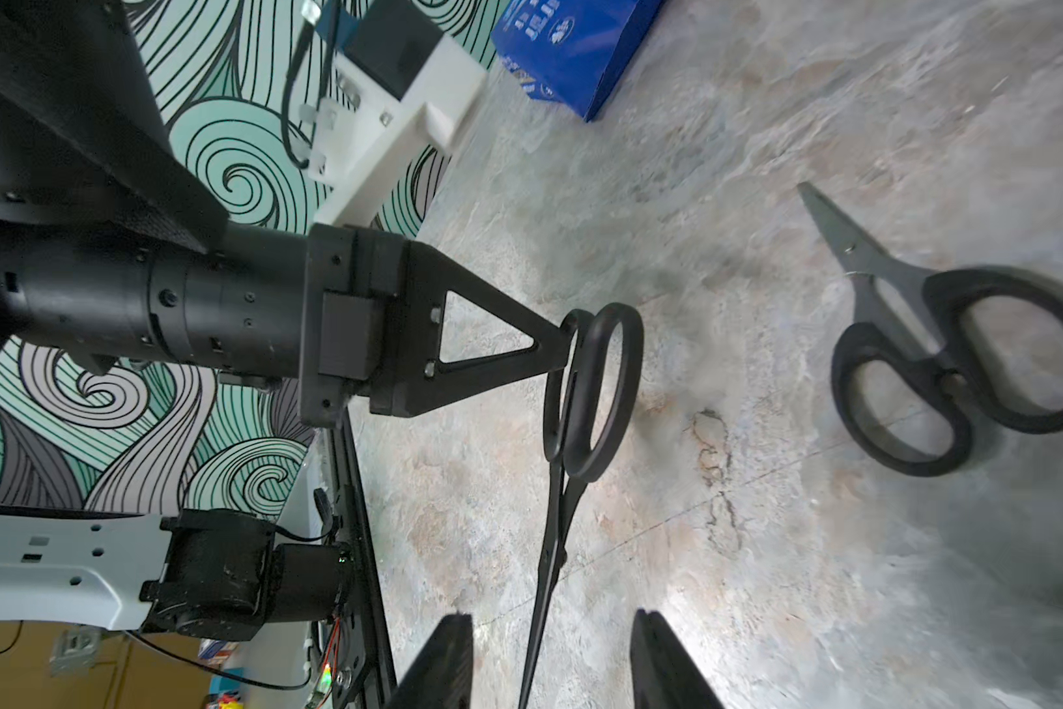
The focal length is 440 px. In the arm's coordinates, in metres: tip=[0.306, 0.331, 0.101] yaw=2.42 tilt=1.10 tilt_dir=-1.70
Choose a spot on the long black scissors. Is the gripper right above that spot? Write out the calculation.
Long black scissors: pixel (937, 294)
Spot straight below the gripper: (749, 611)
Gap right in the image ~ 0.074 m
Gap up in the image ~ 0.086 m
Image right, in the arm's axes = (cos(yaw), sin(yaw)) = (cos(2.42), sin(2.42)) = (-0.751, 0.661)
Image up, in the arm's axes = (-sin(yaw), cos(yaw)) = (-0.661, -0.751)
Move = gap right * image right + gap up * image up = 0.074 * (-0.751, 0.661) + 0.086 * (-0.661, -0.751) = (-0.112, -0.016) m
New position = tip + move = (0.306, 0.331) + (-0.112, -0.016) = (0.194, 0.315) m
Length of the move = sqrt((-0.112)**2 + (-0.016)**2) = 0.113 m
Lined up (within 0.02 m)? 0.113 >= 0.02, so no
